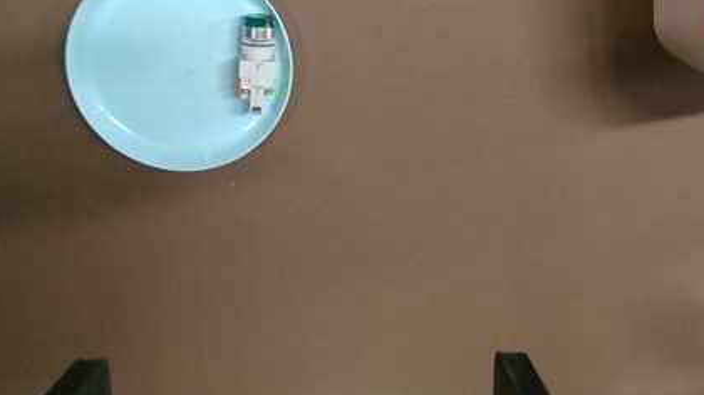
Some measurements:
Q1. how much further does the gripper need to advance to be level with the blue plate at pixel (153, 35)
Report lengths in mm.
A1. 386 millimetres

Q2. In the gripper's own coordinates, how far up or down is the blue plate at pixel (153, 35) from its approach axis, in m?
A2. 0.104 metres up

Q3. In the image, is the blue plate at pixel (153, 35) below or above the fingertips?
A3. above

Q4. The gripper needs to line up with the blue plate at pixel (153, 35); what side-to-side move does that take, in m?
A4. 0.152 metres to the left

